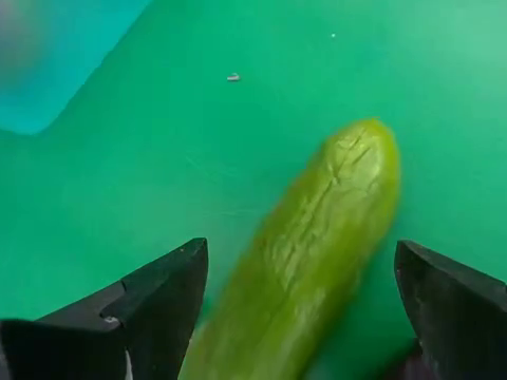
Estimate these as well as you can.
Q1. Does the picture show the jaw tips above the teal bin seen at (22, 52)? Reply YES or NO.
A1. NO.

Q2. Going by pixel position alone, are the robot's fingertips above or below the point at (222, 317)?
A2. In the photo, the robot's fingertips are above the point at (222, 317).

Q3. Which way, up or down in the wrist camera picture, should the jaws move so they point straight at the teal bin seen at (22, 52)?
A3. Per the wrist feed, pointing the jaws at the teal bin seen at (22, 52) needs a move up.

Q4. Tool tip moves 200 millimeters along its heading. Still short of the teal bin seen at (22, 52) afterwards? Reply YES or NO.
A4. NO

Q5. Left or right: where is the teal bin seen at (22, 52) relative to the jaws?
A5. The lateral correction needed for the teal bin seen at (22, 52) is to the left.

